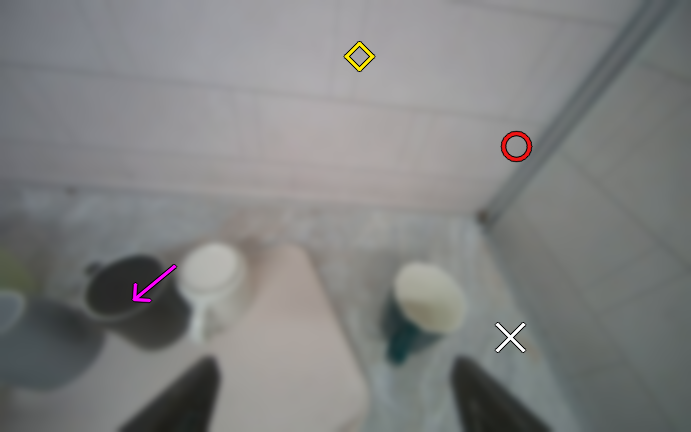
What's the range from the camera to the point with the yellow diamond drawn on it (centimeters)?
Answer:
about 36.2 centimetres
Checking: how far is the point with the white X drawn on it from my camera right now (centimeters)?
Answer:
about 38.4 centimetres
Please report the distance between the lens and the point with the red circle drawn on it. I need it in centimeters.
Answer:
about 46.7 centimetres
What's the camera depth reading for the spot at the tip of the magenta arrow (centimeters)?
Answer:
about 26.0 centimetres
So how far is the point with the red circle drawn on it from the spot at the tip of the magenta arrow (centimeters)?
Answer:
about 64.6 centimetres
